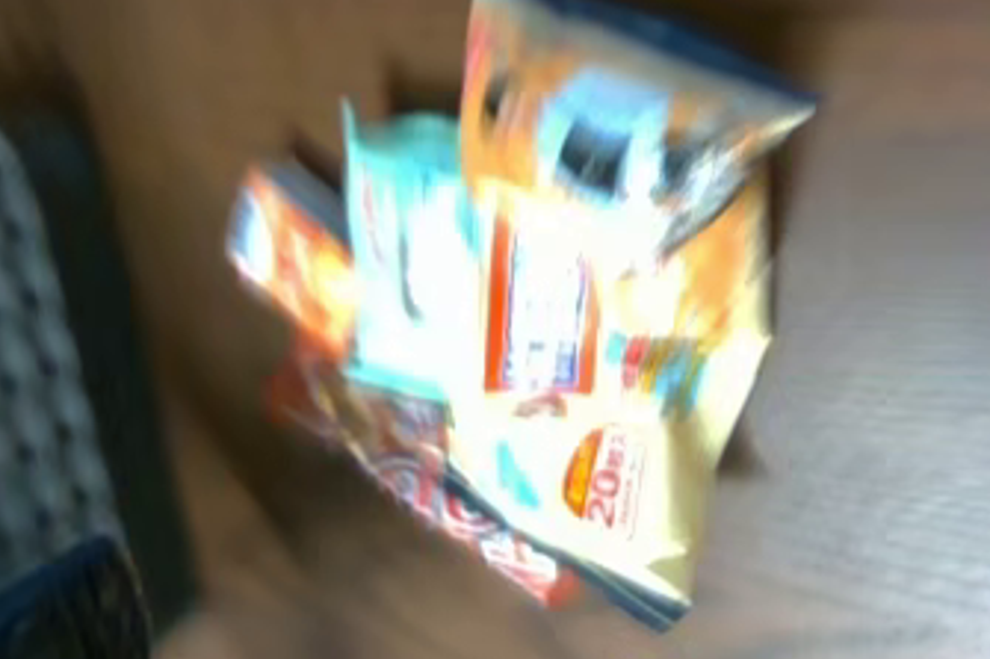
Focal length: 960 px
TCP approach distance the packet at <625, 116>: 8.1in
